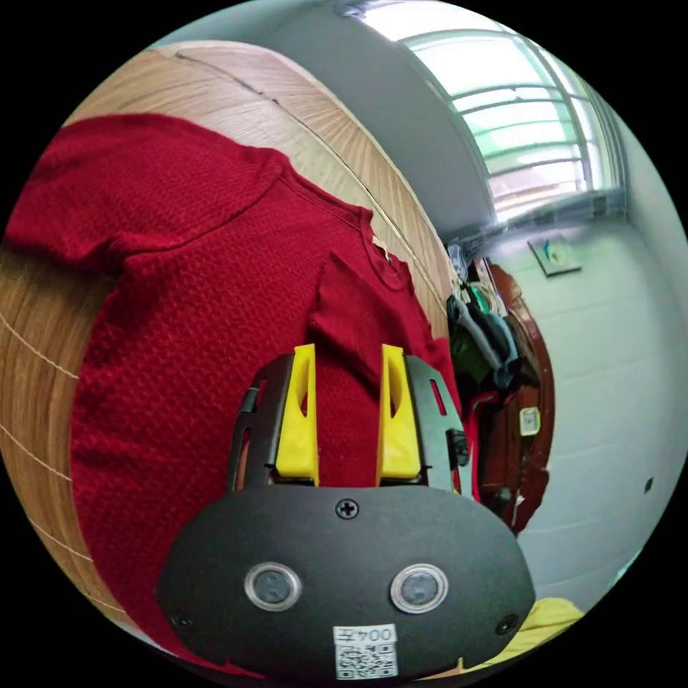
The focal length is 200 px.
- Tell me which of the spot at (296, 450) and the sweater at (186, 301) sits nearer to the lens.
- The spot at (296, 450)
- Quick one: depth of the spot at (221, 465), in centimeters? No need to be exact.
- 11 cm
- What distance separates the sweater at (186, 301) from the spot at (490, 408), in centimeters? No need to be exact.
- 122 cm
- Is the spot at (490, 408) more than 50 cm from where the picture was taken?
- Yes
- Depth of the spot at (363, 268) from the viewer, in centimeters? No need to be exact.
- 31 cm
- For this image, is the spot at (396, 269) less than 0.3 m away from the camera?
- No
